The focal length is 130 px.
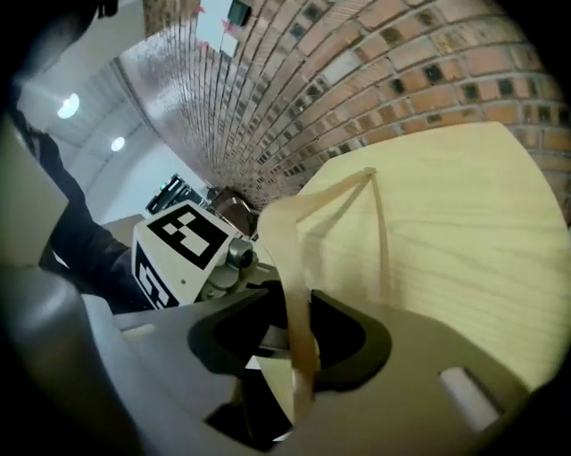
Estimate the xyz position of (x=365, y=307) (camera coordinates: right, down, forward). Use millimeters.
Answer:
(87, 91, 126)

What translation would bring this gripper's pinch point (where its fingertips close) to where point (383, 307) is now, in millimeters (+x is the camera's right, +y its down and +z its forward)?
(106, 32, 4)

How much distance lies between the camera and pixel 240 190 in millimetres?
2152

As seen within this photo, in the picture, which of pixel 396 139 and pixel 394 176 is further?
pixel 396 139

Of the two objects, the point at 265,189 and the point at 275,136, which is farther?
the point at 265,189

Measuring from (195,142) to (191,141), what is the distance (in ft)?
0.704

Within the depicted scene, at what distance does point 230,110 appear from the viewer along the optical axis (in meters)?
0.671

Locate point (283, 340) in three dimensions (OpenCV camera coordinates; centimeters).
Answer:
(-0.3, 9.6, 9.4)

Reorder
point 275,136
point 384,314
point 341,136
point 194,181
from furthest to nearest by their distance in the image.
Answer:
point 194,181 > point 275,136 > point 341,136 > point 384,314

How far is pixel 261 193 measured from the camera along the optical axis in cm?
159.7

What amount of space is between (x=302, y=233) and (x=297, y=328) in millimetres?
218

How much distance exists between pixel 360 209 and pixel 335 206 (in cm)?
6.8

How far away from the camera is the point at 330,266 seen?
0.192 meters

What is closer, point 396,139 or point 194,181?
point 396,139

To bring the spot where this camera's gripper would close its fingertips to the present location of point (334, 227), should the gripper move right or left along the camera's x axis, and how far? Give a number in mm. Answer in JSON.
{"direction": "right", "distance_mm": 94}

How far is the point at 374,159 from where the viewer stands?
12.17 inches

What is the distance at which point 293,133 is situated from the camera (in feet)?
1.881

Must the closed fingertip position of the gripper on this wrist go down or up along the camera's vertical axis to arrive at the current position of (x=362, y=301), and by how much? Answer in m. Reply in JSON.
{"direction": "down", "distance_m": 0.032}

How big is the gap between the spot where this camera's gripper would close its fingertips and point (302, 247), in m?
0.165

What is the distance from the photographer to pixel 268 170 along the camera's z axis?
1046 mm

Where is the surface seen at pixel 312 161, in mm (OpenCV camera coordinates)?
(131, -336, 655)

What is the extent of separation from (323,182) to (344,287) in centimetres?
35.1

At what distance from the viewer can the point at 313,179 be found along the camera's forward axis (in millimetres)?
505

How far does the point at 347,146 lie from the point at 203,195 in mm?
4858

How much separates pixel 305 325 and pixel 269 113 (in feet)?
2.564

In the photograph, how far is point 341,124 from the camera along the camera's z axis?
396 mm

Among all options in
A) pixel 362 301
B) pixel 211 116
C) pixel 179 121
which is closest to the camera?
pixel 362 301
